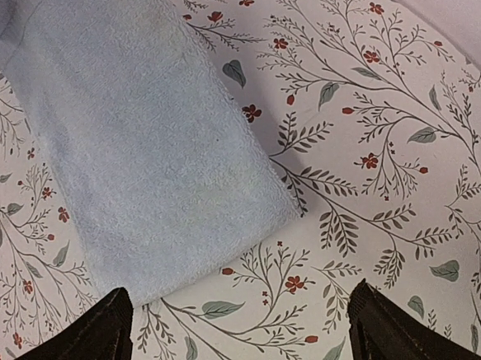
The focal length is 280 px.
Exercise: find the lateral displacement from the fingertips to the towel near 172,189. Answer: Left: 5 centimeters
How far to go forward till I'm level with the towel near 172,189? Answer: Approximately 13 centimeters
